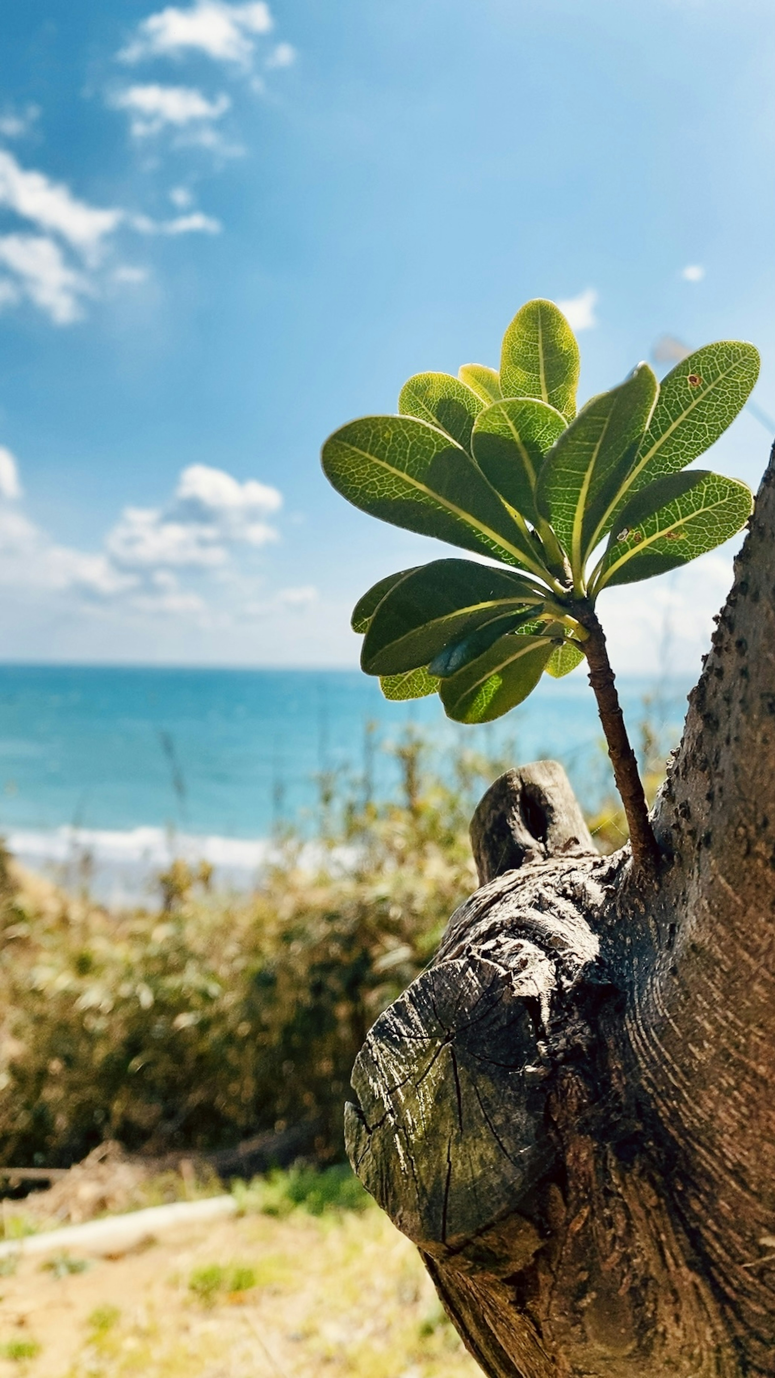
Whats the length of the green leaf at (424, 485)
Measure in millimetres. 71 mm
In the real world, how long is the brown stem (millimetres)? 79 mm
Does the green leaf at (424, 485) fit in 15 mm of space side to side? No
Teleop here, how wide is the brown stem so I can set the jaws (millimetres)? 6 mm
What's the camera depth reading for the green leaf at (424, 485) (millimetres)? 308 mm
